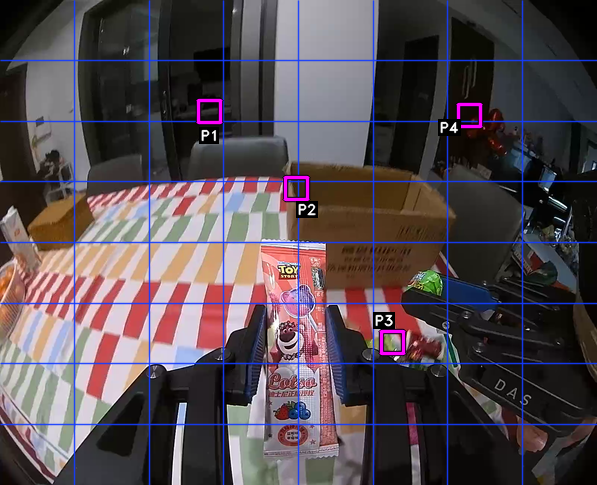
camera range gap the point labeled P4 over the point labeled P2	119.9 cm
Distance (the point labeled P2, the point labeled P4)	260.6 cm
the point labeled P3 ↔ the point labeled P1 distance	348.1 cm
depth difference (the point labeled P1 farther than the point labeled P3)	237.4 cm
